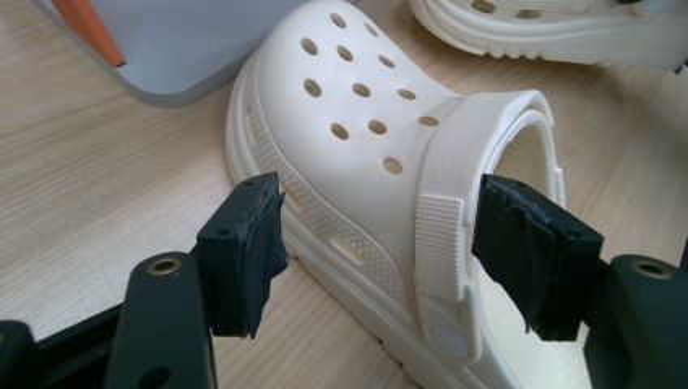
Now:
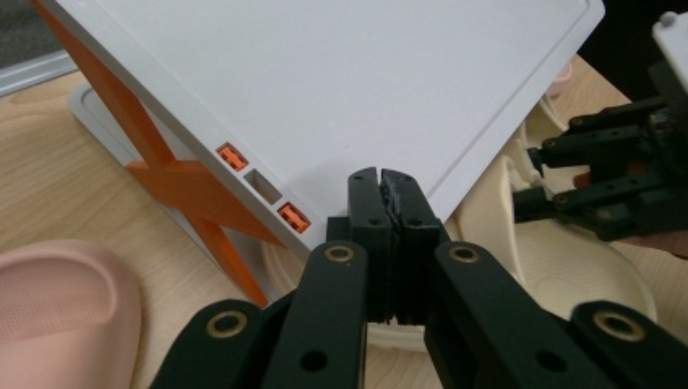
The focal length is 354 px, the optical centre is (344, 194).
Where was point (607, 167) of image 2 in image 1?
out of view
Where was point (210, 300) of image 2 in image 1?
[46, 63]
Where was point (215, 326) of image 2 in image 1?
on the gripper
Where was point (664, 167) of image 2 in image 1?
out of view
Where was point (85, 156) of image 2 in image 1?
out of view
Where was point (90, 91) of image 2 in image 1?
out of view
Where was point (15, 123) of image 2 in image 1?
out of view
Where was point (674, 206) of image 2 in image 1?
out of view
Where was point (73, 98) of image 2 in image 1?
out of view
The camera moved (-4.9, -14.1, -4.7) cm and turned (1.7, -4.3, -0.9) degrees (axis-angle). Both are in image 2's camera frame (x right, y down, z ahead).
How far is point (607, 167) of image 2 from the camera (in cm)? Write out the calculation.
In image 1: out of view, so can't triangulate
Depth by eye ≈ 22.1 cm
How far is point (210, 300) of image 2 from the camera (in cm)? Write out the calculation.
In image 1: (46, 63)
Lens distortion: small
With the camera's turn undone = (46, 63) rotated by (-1.7, 4.3, 0.9) degrees = (93, 78)
Parallax in y = 78 - 300 = -222 px
Pixels from centre = 78 - 194 = -116 px
Depth = (focal length × move down - pixels from centre × move ahead) / parallax = (354 × (-14.1) - (-116) × (-4.7)) / (-222) = (-4991.4 - 545.2) / (-222) = -5536.6 / (-222) = 24.9 cm
